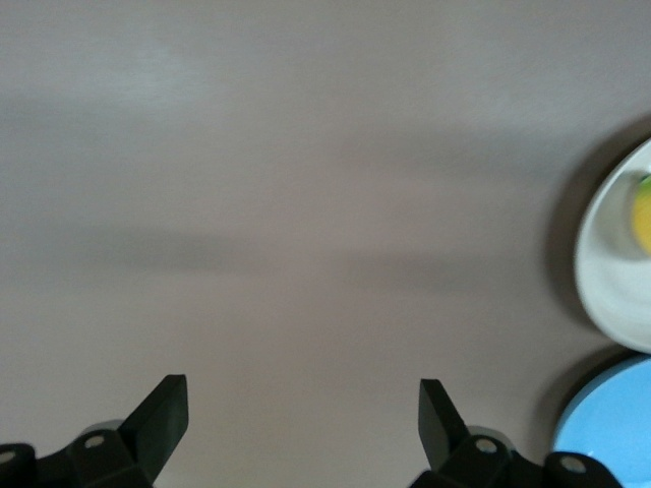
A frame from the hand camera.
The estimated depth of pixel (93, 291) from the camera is 0.330 meters.
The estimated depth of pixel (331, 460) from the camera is 0.386 meters.
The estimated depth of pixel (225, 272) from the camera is 0.325 meters.
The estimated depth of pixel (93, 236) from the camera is 0.315 meters.
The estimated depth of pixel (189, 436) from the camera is 0.375 meters.
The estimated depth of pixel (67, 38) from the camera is 0.270 meters.
